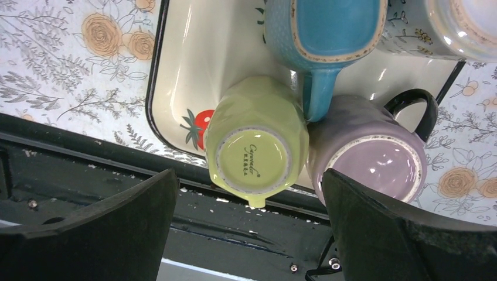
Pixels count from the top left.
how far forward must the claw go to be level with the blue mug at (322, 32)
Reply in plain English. 5.1 centimetres forward.
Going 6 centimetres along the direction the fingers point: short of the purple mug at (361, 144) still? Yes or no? No
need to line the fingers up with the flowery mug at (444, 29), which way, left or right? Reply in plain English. Right, I think.
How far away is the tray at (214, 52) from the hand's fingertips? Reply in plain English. My estimate: 14.4 centimetres.
